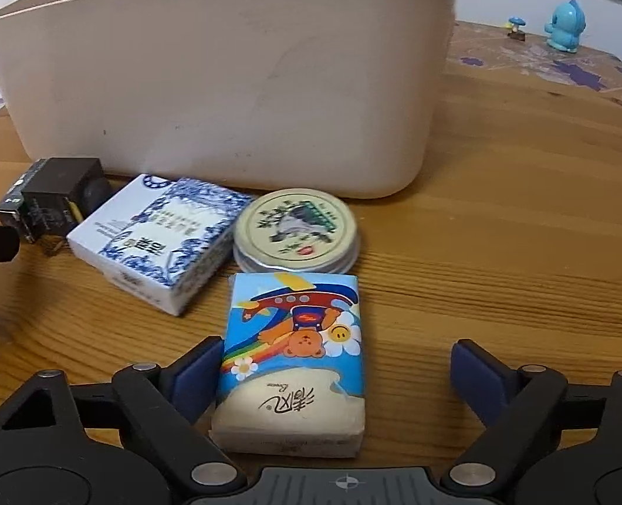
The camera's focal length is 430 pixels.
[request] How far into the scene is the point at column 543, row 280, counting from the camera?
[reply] Roughly 18.7 cm
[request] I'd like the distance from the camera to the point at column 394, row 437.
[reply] Roughly 14.0 cm
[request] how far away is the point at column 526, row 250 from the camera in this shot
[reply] Roughly 20.1 cm
